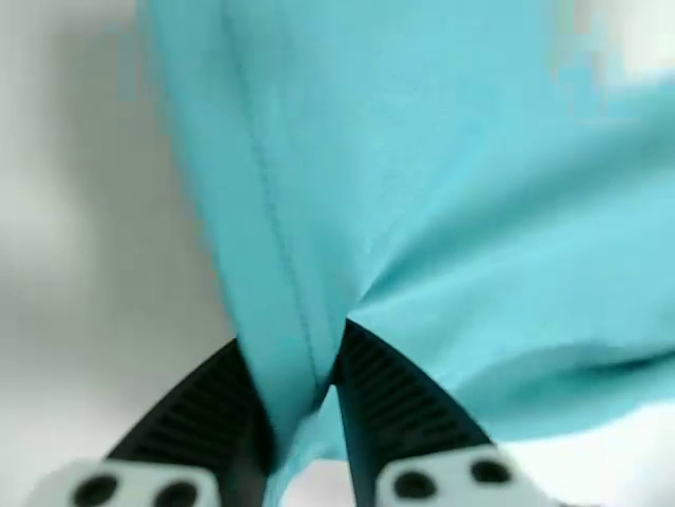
Input: What's the camera depth reading for the surface at <5, 445>?
A: 180 millimetres B: 103 millimetres C: 59 millimetres
Output: A: 180 millimetres
Input: Could you check if the surface at <66, 459> is closer to the camera than 100 millimetres?
A: No B: Yes
Output: A: No
Input: Which is the more distant of the surface at <118, 387> and the surface at <638, 37>?
A: the surface at <118, 387> B: the surface at <638, 37>
Output: A: the surface at <118, 387>
Input: Distance, the surface at <66, 459> to the surface at <670, 357>?
A: 239 millimetres B: 161 millimetres
Output: A: 239 millimetres
Input: I want to know how far the surface at <670, 357> is from the camera.
A: 58 millimetres B: 103 millimetres C: 185 millimetres D: 32 millimetres
Output: C: 185 millimetres
